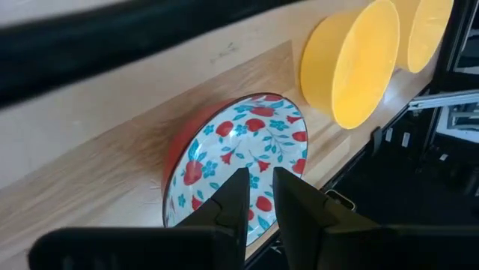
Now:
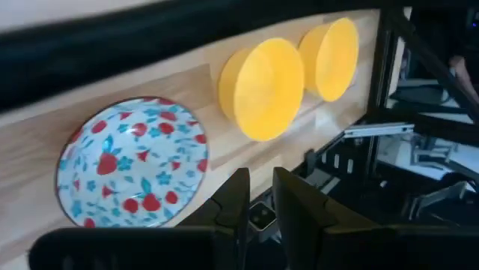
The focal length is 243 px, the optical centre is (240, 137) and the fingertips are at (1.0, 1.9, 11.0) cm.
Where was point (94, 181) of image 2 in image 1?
[183, 194]
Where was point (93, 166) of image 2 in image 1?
[181, 177]
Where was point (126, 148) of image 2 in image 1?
[211, 151]
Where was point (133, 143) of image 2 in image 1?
[218, 145]
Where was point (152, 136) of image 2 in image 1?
[237, 134]
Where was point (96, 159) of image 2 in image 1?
[183, 169]
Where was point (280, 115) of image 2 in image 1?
[364, 93]
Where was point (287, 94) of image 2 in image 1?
[373, 69]
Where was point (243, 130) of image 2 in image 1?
[335, 118]
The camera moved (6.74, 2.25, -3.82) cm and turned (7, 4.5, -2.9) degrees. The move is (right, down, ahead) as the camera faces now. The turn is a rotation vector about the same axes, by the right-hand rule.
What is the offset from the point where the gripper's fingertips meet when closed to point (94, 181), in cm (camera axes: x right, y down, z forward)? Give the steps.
Match in image 1: (183, 194)
Lens distortion: small
Without the rotation = (183, 194) rotated by (-7, -4.5, 2.9) degrees = (156, 224)
Disparity in x = 156 − 94 = 62 px
Pixels from centre = 156 − 240 = -84 px
Depth = (focal length × move right − pixels from centre × move ahead) / disparity = (243 × 6.74 − (-84) × (-3.82)) / 62 = (1637.82 − 320.88) / 62 = 1316.94 / 62 = 21.2 cm
Right of the camera ≈ -12.9 cm
Down from the camera ≈ 3.9 cm
Offset = (right, down, depth) − fingertips = (-12.9, 3.9, 21.2) − (1.0, 1.9, 11.0) = (-13.9, 2.0, 10.2) cm
Is that point where the fingertips would close? no
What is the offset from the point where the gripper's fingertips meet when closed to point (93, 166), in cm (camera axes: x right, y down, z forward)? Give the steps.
Match in image 1: (181, 177)
Lens distortion: small
Without the rotation = (181, 177) rotated by (-7, -4.5, 2.9) degrees = (156, 206)
Disparity in x = 156 − 93 = 63 px
Pixels from centre = 156 − 240 = -84 px
Depth = (focal length × move right − pixels from centre × move ahead) / disparity = (243 × 6.74 − (-84) × (-3.82)) / 63 = (1637.82 − 320.88) / 63 = 1316.94 / 63 = 20.9 cm
Right of the camera ≈ -12.8 cm
Down from the camera ≈ 2.6 cm
Offset = (right, down, depth) − fingertips = (-12.8, 2.6, 20.9) − (1.0, 1.9, 11.0) = (-13.8, 0.7, 9.9) cm
Is that point where the fingertips would close? no
